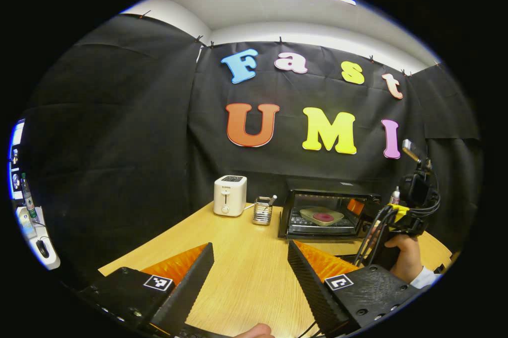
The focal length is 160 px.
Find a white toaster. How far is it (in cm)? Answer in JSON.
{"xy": [230, 185], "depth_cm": 60.7}
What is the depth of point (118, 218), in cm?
53.7
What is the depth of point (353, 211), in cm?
48.2
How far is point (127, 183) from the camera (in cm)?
58.0
